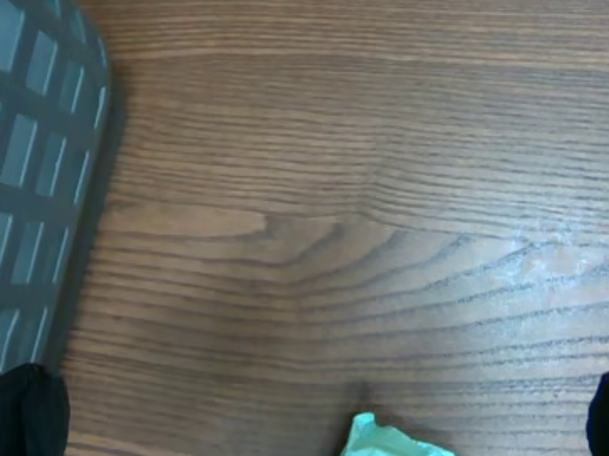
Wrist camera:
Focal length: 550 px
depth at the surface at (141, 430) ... 280 mm.
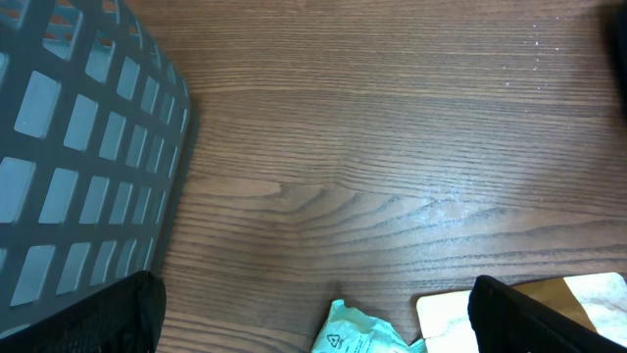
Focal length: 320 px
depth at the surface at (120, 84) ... 179 mm.
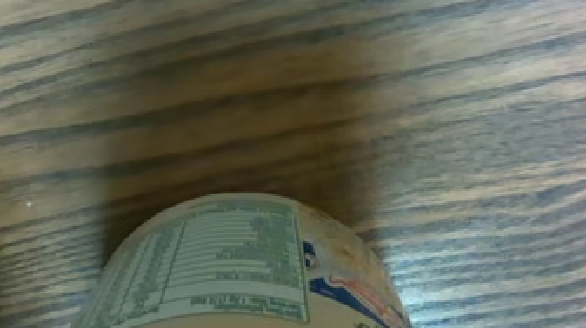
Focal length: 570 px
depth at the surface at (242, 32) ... 109 mm.
